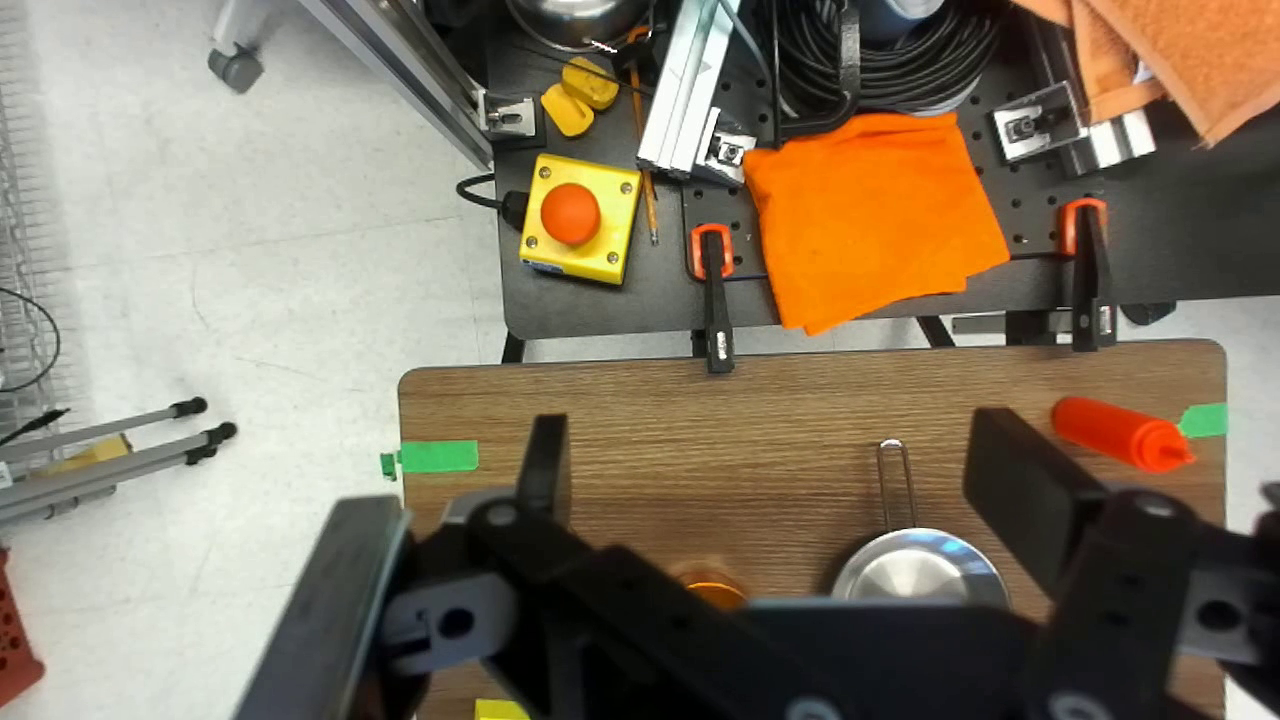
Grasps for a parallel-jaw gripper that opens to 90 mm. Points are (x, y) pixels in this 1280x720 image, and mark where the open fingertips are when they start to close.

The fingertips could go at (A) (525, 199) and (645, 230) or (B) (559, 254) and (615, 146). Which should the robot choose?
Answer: A

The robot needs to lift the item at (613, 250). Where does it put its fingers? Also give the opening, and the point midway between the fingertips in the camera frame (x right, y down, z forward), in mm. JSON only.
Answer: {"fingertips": [[521, 208], [645, 235]], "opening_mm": 90, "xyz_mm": [-38, -98, 519]}

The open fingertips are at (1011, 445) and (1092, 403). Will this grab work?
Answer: No

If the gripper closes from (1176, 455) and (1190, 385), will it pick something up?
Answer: No

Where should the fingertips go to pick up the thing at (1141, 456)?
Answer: [[1112, 475], [1143, 398]]

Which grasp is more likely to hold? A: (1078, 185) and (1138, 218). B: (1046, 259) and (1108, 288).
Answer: B

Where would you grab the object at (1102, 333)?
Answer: [[1035, 319], [1125, 333]]

